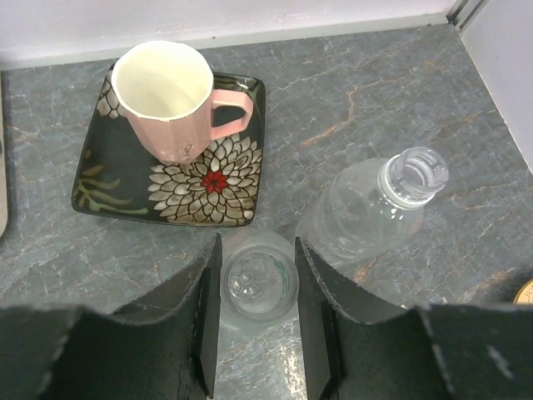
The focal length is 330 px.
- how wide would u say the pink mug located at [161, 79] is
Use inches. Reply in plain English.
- The real width of the pink mug located at [161, 79] is roughly 3.3 inches.
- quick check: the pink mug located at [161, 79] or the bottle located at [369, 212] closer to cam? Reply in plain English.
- From the camera's viewpoint, the closer of the pink mug located at [161, 79] and the bottle located at [369, 212] is the bottle.
